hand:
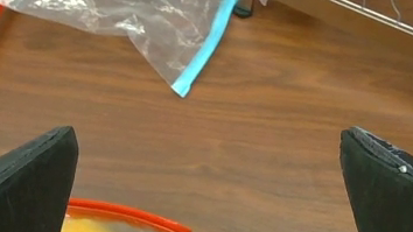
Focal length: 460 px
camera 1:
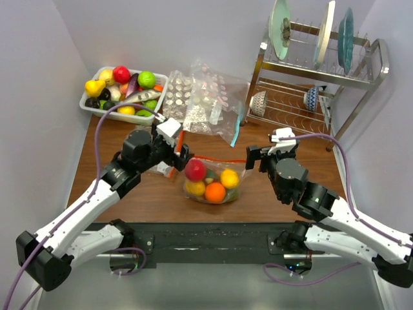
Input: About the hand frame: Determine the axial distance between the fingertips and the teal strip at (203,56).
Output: 247 millimeters
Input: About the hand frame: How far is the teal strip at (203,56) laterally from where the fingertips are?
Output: Left: 6 millimeters
